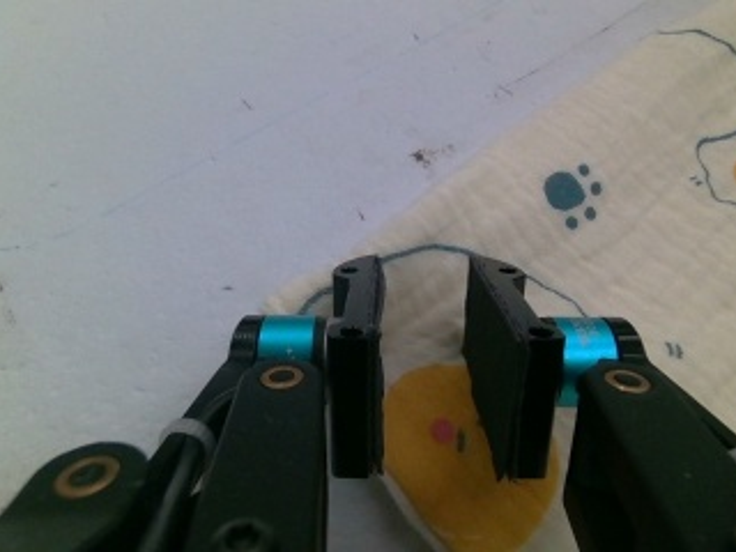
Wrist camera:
the point at (224, 334) depth (from camera) (inches):
4.5
the point at (341, 504) distance to camera (inches):
3.6
distance from the point at (601, 497) to the point at (629, 346) (inches):
0.9
excess range of the point at (118, 300) relative to the point at (601, 497) (inches):
2.1
